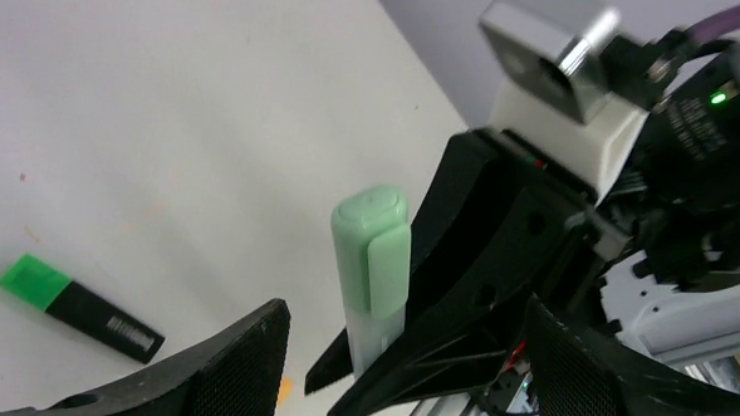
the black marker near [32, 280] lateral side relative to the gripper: Left.
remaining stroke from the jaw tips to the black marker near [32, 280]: 10 cm.
